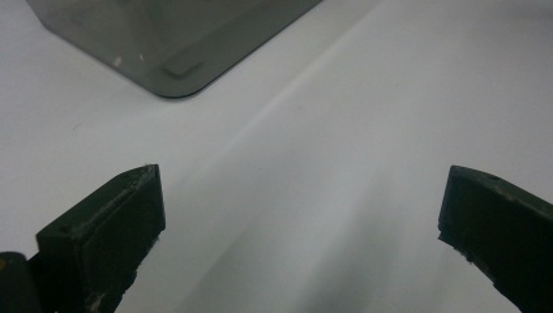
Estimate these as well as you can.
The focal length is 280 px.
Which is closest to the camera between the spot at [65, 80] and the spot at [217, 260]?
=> The spot at [217, 260]
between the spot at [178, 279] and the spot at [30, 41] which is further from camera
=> The spot at [30, 41]
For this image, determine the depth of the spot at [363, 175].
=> 153 mm
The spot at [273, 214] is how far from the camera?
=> 138 mm
